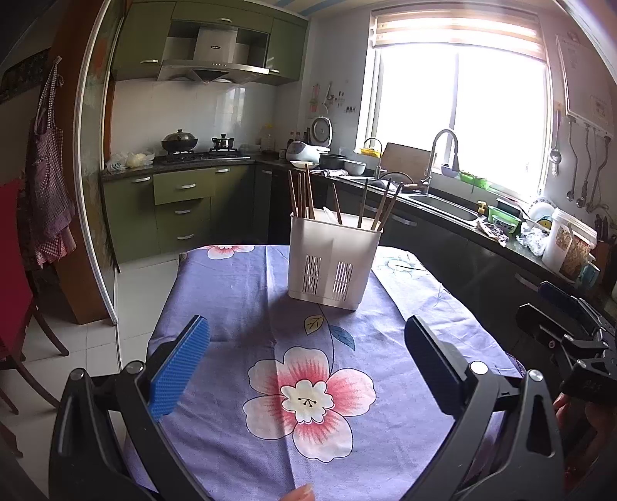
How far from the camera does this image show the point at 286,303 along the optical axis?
0.417 metres

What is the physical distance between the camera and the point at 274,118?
7.501ft

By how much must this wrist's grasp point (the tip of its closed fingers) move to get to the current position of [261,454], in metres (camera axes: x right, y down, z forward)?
(-0.047, 0.177, 0.048)

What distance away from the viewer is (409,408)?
23.9 cm

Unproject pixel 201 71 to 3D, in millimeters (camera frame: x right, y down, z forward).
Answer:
(-869, -1504, 1403)

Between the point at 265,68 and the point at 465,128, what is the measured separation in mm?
1719

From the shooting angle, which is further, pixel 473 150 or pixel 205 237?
pixel 205 237

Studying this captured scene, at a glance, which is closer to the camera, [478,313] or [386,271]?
[386,271]

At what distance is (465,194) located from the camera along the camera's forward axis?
1169mm

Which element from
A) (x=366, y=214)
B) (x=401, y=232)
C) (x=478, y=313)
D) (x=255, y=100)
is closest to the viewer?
(x=478, y=313)

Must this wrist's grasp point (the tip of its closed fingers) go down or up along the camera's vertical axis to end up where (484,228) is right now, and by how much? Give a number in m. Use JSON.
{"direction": "up", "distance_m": 0.130}

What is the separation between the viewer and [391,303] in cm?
44.5

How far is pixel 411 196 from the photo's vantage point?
1.130m

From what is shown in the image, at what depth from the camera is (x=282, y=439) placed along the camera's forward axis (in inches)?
7.87

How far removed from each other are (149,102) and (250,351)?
7.496 ft

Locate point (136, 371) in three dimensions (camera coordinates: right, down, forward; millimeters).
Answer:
(-61, 43, 61)

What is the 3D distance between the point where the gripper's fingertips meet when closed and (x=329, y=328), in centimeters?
26.0

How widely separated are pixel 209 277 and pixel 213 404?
284 mm

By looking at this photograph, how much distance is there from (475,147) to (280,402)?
1665 millimetres

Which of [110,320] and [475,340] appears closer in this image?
[475,340]

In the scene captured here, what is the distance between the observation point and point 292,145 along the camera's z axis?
170.4cm

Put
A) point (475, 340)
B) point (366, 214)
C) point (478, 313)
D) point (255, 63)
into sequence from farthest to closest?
point (255, 63) → point (366, 214) → point (478, 313) → point (475, 340)

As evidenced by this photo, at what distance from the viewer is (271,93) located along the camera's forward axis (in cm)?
216.2

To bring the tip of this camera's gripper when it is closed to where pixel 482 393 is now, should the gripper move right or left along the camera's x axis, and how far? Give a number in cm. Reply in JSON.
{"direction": "right", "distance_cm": 5.8}

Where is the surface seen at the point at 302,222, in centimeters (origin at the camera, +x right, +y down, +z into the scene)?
(-0.6, -4.6, 36.0)

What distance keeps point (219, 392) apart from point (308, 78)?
8.125 feet

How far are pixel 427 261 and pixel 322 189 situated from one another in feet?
2.352
